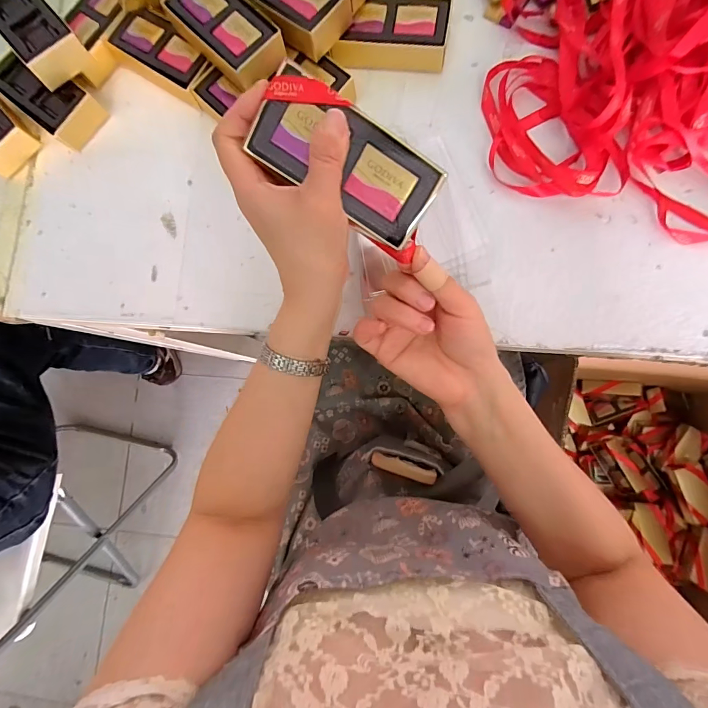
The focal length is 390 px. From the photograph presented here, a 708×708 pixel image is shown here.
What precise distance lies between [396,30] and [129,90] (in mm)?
298

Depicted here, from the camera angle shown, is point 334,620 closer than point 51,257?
Yes

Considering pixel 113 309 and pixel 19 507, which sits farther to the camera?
pixel 19 507

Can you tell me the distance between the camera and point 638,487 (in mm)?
849

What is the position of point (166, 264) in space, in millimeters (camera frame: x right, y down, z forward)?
(-192, -92, 407)

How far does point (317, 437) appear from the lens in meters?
0.56

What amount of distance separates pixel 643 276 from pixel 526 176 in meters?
0.14

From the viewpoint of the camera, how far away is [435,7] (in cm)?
37.8

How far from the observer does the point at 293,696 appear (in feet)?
0.58

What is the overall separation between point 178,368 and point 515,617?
112.7cm

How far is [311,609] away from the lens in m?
0.23

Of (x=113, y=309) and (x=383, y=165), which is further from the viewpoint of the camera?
(x=113, y=309)

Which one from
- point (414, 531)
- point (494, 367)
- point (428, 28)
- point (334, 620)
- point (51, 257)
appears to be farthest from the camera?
point (51, 257)

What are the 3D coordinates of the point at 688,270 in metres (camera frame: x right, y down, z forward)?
(0.300, -0.075, 0.350)

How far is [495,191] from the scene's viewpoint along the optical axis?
1.245 feet

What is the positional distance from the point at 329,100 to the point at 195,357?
1.06 metres

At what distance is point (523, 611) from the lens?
232mm

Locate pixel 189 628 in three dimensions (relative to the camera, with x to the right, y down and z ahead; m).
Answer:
(-0.091, 0.152, 0.219)

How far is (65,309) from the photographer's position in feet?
1.37

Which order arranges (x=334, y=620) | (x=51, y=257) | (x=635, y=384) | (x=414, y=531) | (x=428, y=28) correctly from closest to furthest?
(x=334, y=620) < (x=414, y=531) < (x=428, y=28) < (x=51, y=257) < (x=635, y=384)

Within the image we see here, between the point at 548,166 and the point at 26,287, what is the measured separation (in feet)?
1.77

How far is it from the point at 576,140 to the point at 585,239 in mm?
95

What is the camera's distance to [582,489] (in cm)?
30.7
